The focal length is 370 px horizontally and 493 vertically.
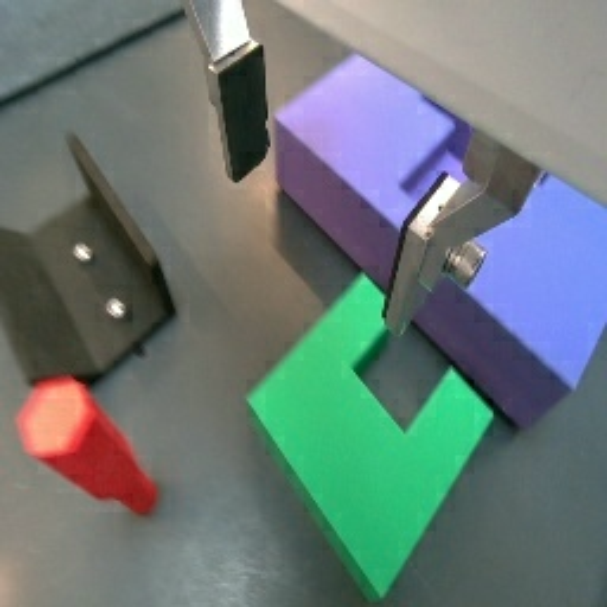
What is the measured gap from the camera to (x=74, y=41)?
380 mm

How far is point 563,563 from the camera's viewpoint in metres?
0.204

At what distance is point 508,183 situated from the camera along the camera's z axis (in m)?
0.088

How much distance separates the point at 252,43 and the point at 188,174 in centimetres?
19.0

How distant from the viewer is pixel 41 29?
0.367 metres

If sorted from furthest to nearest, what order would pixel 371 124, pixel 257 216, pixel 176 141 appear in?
pixel 176 141 > pixel 257 216 > pixel 371 124

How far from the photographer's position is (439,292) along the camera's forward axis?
231 mm

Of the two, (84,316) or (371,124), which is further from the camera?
(371,124)

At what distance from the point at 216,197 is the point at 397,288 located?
223 millimetres

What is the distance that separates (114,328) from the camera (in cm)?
25.2

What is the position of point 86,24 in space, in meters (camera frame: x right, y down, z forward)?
(-0.221, -0.220, 0.385)

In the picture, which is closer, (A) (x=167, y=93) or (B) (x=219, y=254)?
(B) (x=219, y=254)

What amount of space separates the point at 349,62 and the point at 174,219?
6.94 inches

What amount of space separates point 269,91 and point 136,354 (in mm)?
244

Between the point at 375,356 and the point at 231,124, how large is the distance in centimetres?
14.9

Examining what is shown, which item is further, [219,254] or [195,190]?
[195,190]

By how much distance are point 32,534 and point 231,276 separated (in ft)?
0.547

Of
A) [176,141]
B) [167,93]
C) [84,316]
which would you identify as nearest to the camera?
[84,316]

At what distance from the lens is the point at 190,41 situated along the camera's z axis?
415 mm

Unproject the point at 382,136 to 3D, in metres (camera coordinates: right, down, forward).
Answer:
(0.063, -0.092, 0.270)

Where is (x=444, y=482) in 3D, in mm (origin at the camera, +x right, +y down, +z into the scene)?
(77, 70, 192)

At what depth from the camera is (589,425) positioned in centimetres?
23.8

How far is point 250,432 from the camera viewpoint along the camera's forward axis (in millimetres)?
231
